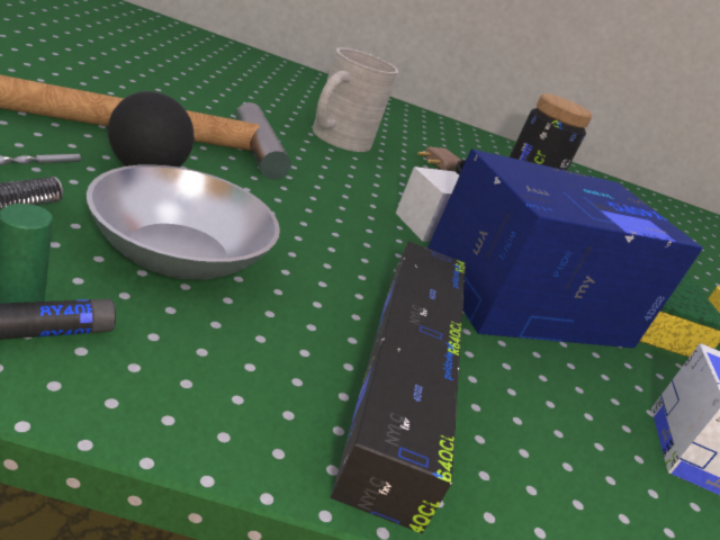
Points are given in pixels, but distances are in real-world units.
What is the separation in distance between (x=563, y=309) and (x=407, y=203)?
17.2cm

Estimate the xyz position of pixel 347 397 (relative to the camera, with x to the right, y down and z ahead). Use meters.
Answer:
(-0.007, 0.068, 0.343)

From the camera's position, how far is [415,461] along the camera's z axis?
0.268m

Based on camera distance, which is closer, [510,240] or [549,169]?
[510,240]

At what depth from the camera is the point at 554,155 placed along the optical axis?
2.179ft

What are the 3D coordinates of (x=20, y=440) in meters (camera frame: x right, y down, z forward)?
(-0.137, 0.069, 0.257)

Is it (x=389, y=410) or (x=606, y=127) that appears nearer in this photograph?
(x=389, y=410)

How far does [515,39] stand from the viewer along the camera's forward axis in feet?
2.890

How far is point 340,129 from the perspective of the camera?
0.664 metres

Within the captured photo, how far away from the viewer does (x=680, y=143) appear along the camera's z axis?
0.931m

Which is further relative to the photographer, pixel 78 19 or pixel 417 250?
pixel 78 19

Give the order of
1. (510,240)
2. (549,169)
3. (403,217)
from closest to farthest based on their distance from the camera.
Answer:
(510,240), (549,169), (403,217)

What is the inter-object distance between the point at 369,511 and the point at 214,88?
547 millimetres

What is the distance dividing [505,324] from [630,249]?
0.324ft

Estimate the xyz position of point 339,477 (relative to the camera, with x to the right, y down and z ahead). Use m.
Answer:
(-0.009, 0.090, 0.278)

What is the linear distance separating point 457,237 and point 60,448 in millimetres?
310

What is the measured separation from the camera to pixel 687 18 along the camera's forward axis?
0.851 meters

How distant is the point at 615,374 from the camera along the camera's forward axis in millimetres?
459

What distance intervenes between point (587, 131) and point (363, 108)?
43.3 centimetres

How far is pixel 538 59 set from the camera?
89.1 centimetres

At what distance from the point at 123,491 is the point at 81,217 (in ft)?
0.665

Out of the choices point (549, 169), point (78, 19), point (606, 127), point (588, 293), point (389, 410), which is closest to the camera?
point (389, 410)

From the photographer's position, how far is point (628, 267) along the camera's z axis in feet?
1.463
